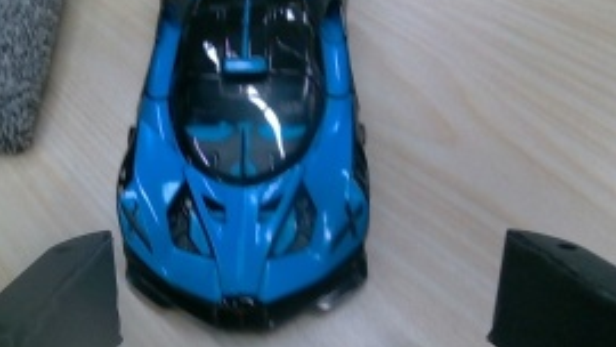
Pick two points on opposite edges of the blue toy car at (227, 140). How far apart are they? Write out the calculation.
True size: about 6.5 cm
Edges: (128, 140), (363, 140)
Size in the image = 363 - 128 = 235 px
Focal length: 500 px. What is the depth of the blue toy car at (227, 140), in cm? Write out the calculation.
Distance from the camera = focal length * true size / size in the image = 500 * 6.5 / 235 = 13.8 cm
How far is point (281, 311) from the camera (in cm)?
12.6
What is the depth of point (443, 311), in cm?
13.6
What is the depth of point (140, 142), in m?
0.136
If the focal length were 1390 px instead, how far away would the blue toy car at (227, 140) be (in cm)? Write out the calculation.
Distance from the camera = focal length * true size / size in the image = 1390 * 6.5 / 235 = 38.4 cm
